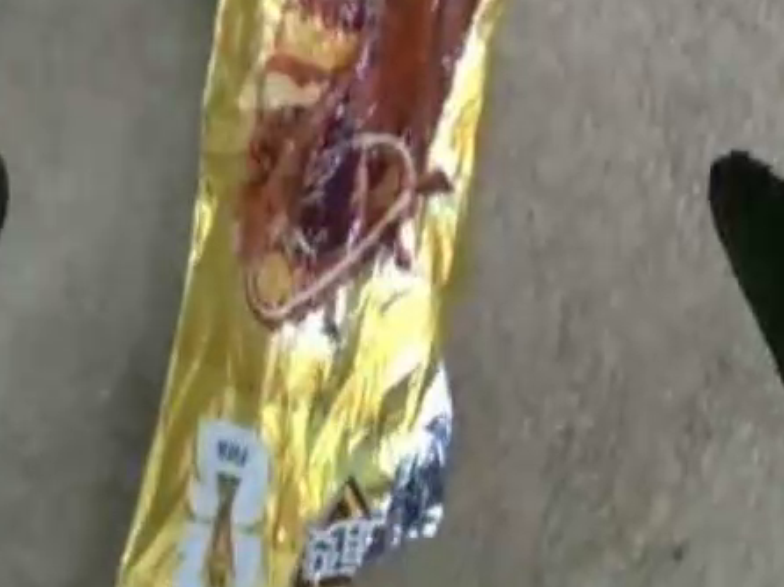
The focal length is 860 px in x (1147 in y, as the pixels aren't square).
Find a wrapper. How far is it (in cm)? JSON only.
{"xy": [297, 461], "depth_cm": 18.4}
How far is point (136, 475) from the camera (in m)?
0.201
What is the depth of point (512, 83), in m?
0.222
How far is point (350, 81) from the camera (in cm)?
20.2
